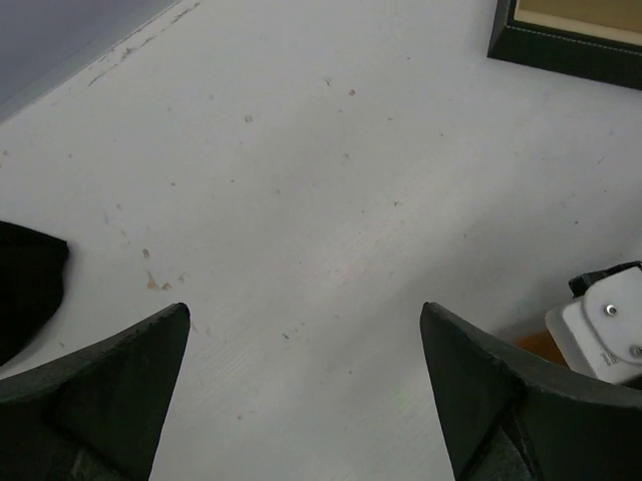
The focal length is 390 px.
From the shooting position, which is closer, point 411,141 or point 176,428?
point 176,428

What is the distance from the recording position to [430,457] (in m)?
0.325

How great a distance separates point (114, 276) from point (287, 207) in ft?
0.558

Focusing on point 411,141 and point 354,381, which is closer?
point 354,381

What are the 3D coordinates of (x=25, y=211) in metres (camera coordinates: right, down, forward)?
(-0.289, -0.031, 0.370)

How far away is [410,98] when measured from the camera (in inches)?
15.53

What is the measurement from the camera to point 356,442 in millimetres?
327

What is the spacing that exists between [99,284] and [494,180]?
382mm

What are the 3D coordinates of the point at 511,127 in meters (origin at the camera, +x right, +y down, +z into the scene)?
(0.183, -0.116, 0.388)

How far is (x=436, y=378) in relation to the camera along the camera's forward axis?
129mm

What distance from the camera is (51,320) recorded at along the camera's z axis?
0.348 m

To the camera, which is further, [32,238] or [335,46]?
[335,46]

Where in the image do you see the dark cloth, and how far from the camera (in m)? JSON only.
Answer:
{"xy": [25, 291], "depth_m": 0.335}

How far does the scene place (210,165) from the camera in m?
0.379

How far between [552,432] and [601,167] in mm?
404

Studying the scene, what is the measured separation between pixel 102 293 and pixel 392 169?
293mm

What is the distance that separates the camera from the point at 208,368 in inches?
13.34

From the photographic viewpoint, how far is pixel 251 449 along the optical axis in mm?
326
